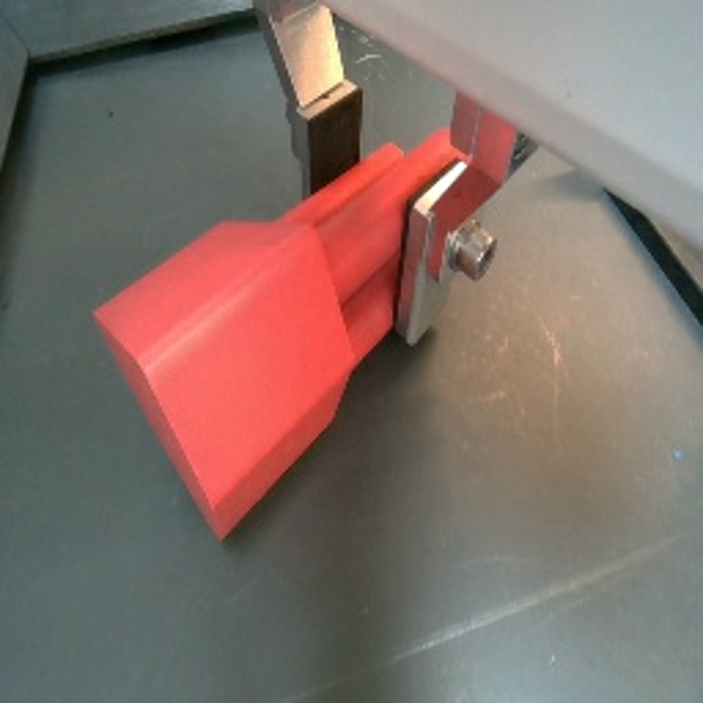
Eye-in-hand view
[INFO] the surface at (89, 149) camera depth: 8.0 in.
[INFO] the surface at (575, 177) distance from viewpoint: 7.2 in.
[INFO] depth to the surface at (501, 575): 4.5 in.
[INFO] the surface at (275, 306) vs the surface at (341, 446) nearer: The surface at (275, 306).
[INFO] the surface at (495, 350) distance from viewpoint: 5.7 in.
[INFO] d(the surface at (495, 350), the surface at (89, 149)): 7.7 in.
[INFO] the surface at (317, 94) depth value: 5.4 in.
